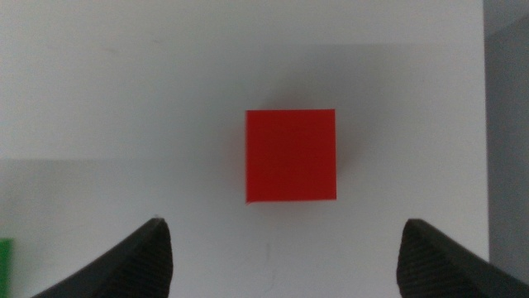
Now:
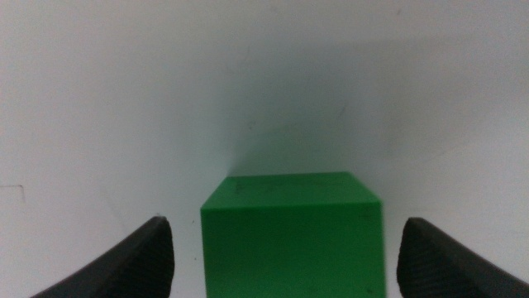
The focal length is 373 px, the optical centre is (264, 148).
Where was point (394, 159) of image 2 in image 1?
[41, 222]
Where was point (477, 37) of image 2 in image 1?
[93, 154]
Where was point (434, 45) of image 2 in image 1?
[68, 156]
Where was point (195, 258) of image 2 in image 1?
out of view
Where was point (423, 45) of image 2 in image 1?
[61, 156]
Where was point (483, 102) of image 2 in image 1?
[96, 192]
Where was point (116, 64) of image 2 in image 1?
out of view
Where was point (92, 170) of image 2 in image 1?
out of view
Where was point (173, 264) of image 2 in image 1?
on the gripper
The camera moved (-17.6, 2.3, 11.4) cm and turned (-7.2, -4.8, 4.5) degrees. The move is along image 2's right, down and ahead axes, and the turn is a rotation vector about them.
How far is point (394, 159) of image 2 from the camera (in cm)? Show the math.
In image 1: (41, 222)
Lens distortion: small
Corrected for the turn = (41, 222) rotated by (7.2, 4.8, -4.5) degrees = (89, 187)
Parallax in x = 89 - 394 = -305 px
Pixels from centre = 89 - 264 = -175 px
Depth = (focal length · move right - pixels from centre · move ahead) / parallax = (373 · (-17.6) - (-175) · 11.4) / (-305) = (-6564.8 - (-1995)) / (-305) = -4569.8 / (-305) = 15.0 cm
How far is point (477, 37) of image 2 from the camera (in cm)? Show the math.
In image 1: (93, 154)
Lens distortion: small
Corrected for the turn = (93, 154) rotated by (7.2, 4.8, -4.5) degrees = (128, 119)
Parallax in x = 128 - 477 = -349 px
Pixels from centre = 128 - 264 = -136 px
Depth = (focal length · move right - pixels from centre · move ahead) / parallax = (373 · (-17.6) - (-136) · 11.4) / (-349) = (-6564.8 - (-1550.4)) / (-349) = -5014.4 / (-349) = 14.4 cm
